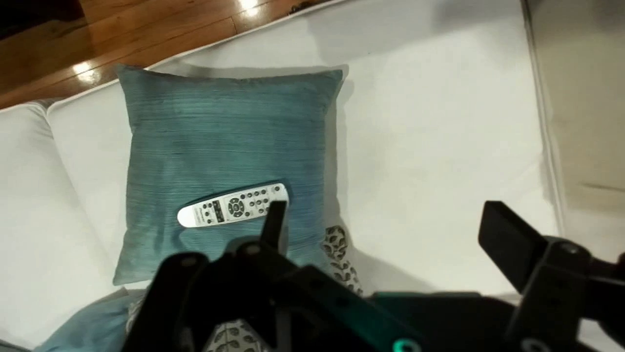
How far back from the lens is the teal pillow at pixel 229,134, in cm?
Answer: 54.1
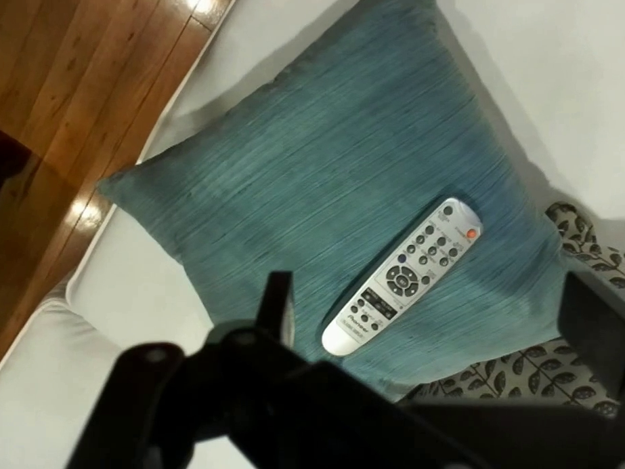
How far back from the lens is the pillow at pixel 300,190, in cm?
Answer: 41.0
